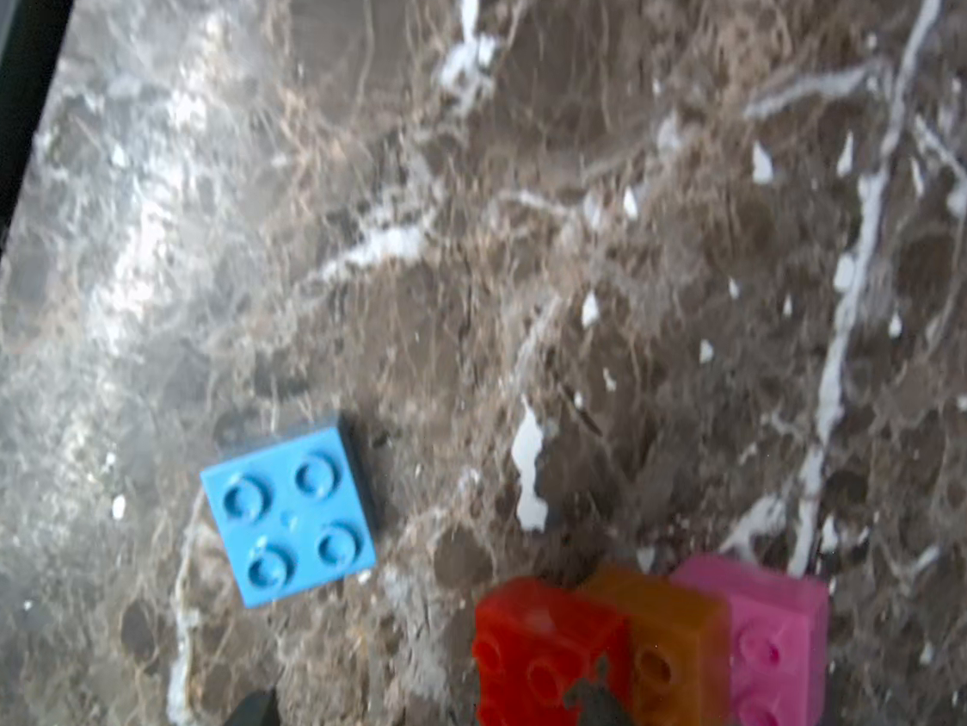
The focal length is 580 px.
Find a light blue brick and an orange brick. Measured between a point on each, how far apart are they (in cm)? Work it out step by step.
Light blue brick: at (283, 494), depth ≈ 13.0 cm
Orange brick: at (679, 620), depth ≈ 13.2 cm
Gap in the image plane ≈ 9.4 cm
Depth gap = 13.2 - 13.0 = 0.2 cm
Straight-line distance = √(gap in the image plane² + depth gap²) = √(9.4² + 0.2²) = 9.4 cm
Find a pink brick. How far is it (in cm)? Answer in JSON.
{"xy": [777, 605], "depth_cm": 13.3}
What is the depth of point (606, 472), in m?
0.157
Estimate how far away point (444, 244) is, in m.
0.144
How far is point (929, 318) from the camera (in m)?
0.158
